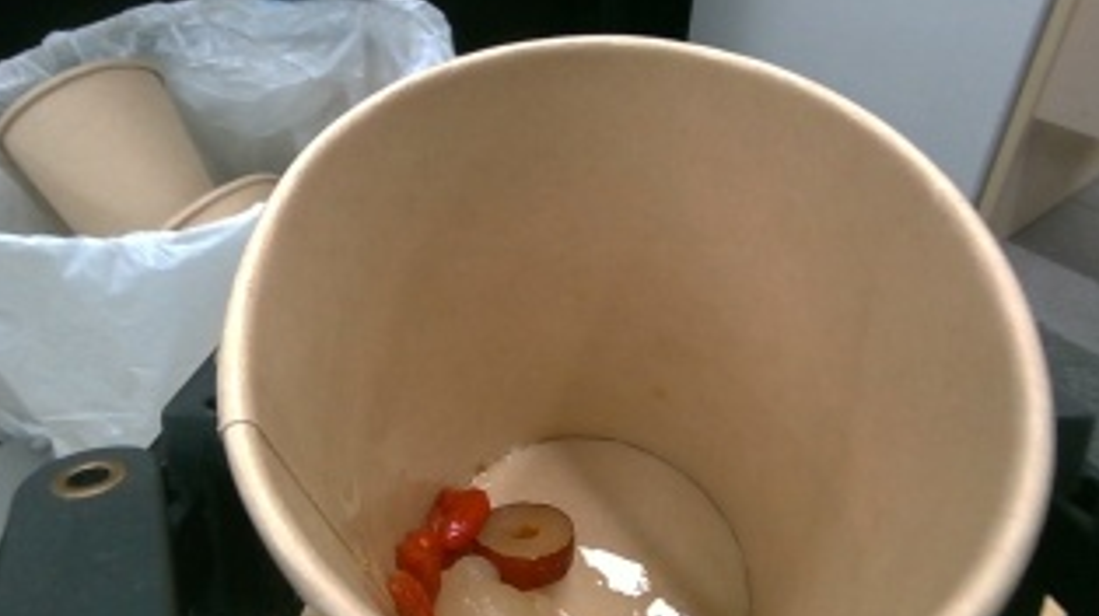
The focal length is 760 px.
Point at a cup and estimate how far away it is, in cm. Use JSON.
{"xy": [687, 288], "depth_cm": 12.7}
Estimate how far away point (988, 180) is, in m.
1.411
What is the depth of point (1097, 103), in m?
1.226
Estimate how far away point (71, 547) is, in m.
0.057
